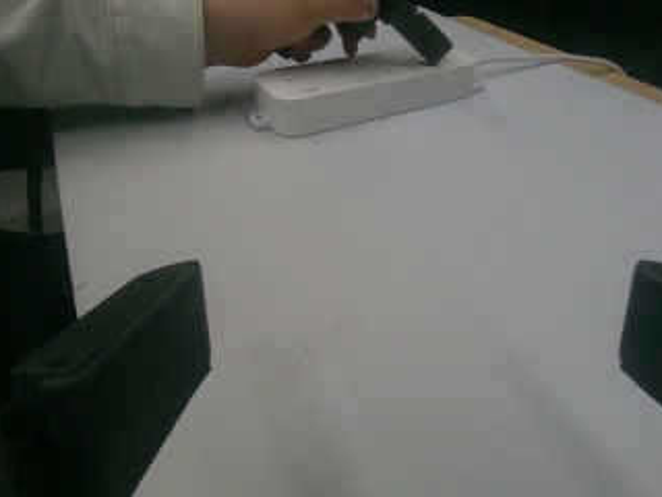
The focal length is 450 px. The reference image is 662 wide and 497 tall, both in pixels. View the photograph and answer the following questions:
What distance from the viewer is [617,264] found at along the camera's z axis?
24.2cm

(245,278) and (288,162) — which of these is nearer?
(245,278)

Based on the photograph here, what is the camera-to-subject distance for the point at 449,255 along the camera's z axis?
25.0 cm

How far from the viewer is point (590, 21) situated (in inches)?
67.96

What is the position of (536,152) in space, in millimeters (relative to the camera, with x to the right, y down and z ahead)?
(160, -75, 337)

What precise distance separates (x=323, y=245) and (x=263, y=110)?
0.514 feet

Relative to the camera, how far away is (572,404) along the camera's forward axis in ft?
0.59

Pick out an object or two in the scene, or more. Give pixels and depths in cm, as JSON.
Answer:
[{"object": "power strip", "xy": [363, 88], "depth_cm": 35.9}]

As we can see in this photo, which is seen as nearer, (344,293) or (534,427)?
(534,427)

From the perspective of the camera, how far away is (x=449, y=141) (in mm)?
350

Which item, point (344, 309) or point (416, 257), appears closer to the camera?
point (344, 309)

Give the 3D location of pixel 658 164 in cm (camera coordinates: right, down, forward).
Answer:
(25.3, -6.5, 32.5)

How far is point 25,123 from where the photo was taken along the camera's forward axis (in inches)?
15.21

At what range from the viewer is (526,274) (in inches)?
9.34

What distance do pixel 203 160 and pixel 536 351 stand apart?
9.84 inches

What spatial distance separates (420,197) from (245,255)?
0.12m

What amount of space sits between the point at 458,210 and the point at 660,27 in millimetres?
1955

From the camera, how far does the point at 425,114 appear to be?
0.39 metres
